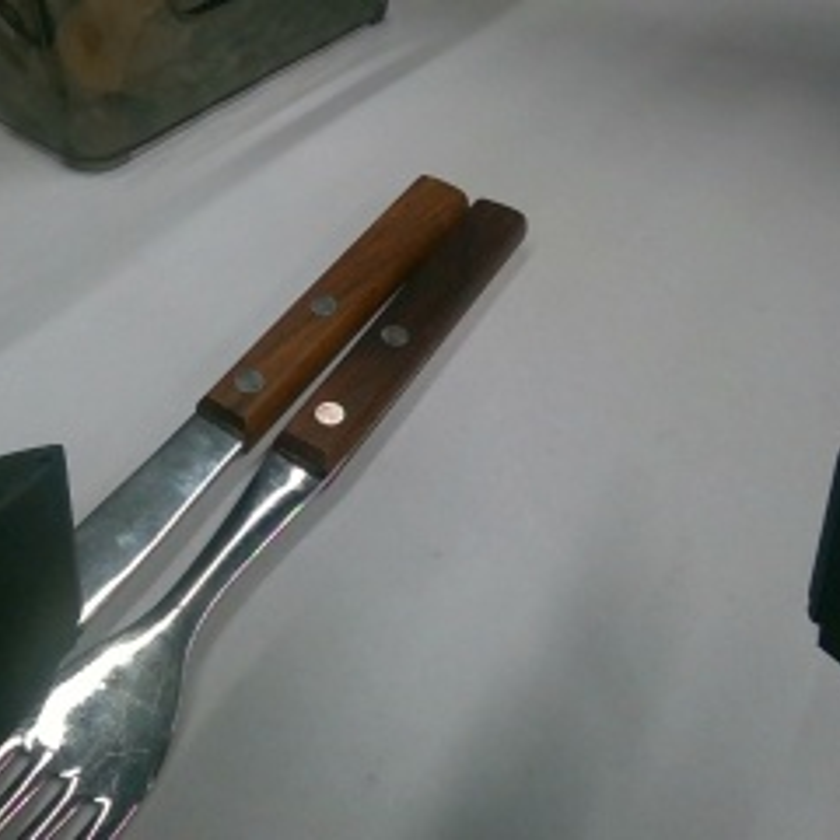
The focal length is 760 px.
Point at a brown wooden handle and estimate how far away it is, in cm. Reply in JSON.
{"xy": [246, 400], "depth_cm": 14.9}
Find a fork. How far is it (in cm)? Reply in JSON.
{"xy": [71, 771], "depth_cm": 11.1}
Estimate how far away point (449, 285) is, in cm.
17.8
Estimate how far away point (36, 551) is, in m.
0.077
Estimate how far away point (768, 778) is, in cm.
12.1
